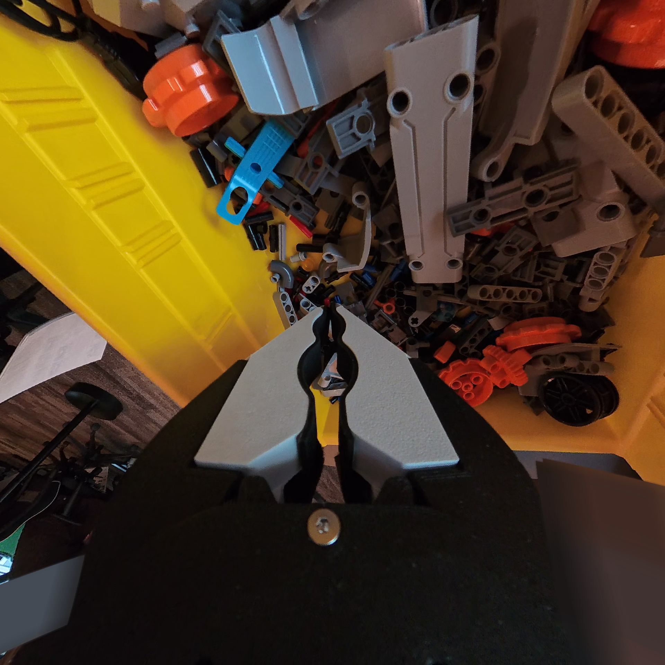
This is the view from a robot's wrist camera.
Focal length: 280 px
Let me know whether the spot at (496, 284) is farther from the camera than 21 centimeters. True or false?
false
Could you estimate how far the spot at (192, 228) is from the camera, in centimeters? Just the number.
13.1
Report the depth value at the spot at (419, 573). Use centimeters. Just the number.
4.5
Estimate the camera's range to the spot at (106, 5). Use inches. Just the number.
2.9
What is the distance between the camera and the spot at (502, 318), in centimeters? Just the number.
16.0
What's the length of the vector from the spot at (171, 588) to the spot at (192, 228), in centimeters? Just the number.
13.1
